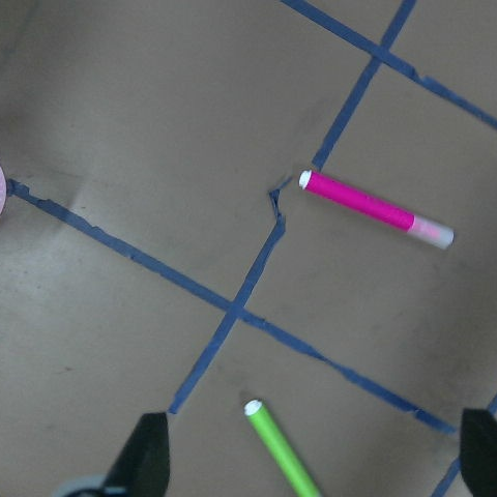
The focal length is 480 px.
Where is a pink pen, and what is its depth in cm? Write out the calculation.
Position in the image: (375, 209)
Opposite edges: (299, 176), (452, 241)
Size in the image = sqrt((452 - 299)^2 + (241 - 176)^2) = 166 px
Real size ≈ 13.5 cm
Depth = focal length * real size / size in the image = 480 * 13.5 / 166 = 39.0 cm
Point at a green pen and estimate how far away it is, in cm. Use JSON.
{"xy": [280, 450], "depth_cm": 38.8}
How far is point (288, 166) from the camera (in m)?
0.38
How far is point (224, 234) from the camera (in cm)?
37.8
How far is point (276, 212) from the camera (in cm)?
38.0
